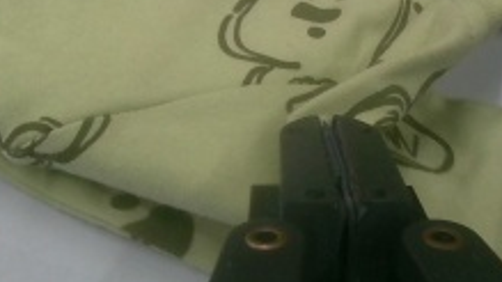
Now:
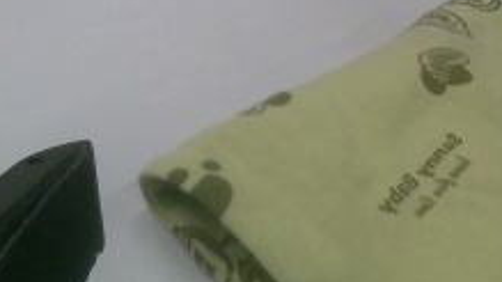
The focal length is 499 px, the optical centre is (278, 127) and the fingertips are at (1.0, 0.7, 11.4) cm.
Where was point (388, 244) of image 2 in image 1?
[61, 25]
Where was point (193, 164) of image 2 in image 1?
out of view
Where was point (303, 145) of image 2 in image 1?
out of view
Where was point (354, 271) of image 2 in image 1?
[10, 60]
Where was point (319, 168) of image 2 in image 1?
out of view
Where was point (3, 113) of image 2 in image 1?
out of view
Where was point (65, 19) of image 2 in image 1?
out of view
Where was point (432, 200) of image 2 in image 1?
out of view
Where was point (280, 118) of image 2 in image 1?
out of view
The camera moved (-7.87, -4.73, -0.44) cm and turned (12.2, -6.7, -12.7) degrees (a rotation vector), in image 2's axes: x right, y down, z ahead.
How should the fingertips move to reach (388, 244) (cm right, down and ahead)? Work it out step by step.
In image 1: (61, 25)
Lens distortion: small
Without the rotation = (61, 25) rotated by (-12.2, 6.7, 12.7) degrees = (146, 98)
Parallax in x = 146 - 388 = -242 px
Pixels from centre = 146 - 278 = -132 px
Depth = (focal length * move right - pixels from centre * move ahead) / parallax = (499 * (-7.87) - (-132) * (-0.44)) / (-242) = (-3927.13 - 58.08) / (-242) = -3985.21 / (-242) = 16.5 cm
Right of the camera = (x - centre x) * depth / focal length = (388 - 278) * 16.5 / 499 = 3.6 cm
Down from the camera = (y - centre y) * depth / focal length = (244 - 127) * 16.5 / 499 = 3.9 cm
From the fingertips = (right, down, depth) - fingertips = (3.6, 3.9, 16.5) - (1.0, 0.7, 11.4) = (2.6, 3.2, 5.1) cm
If I closed now, would that point be between the fingertips? no
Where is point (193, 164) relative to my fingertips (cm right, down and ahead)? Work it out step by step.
In image 1: out of view, so can't triangulate
Depth by eye ≈ 17.0 cm
Right of the camera = (x - centre x) * depth / focal length = (193 - 278) * 17.0 / 499 = -2.9 cm
Down from the camera = (y - centre y) * depth / focal length = (164 - 127) * 17.0 / 499 = 1.3 cm
From the fingertips = (right, down, depth) - fingertips = (-2.9, 1.3, 17.0) - (1.0, 0.7, 11.4) = (-3.9, 0.6, 5.6) cm
If I closed now, would that point be between the fingertips? no
